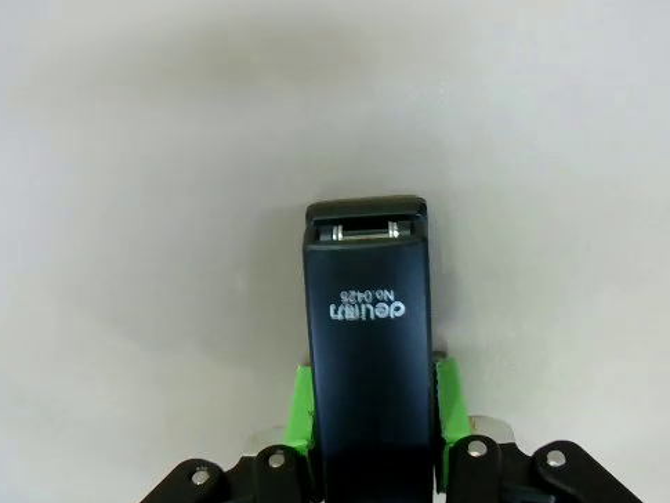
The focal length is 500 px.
viewer distance to the surface at (x=600, y=390):
160 mm
depth reading for the black stapler at pixel (x=365, y=325):
111 mm
lens-to-surface at (x=633, y=105) distance:
127 mm
depth to the surface at (x=249, y=310):
151 mm
closer: the surface at (x=181, y=476) or the surface at (x=129, y=137):
the surface at (x=181, y=476)
the surface at (x=390, y=24) depth:
123 mm
the surface at (x=181, y=476)–the surface at (x=129, y=137) distance:
93 mm
the surface at (x=96, y=53) observed depth:
125 mm
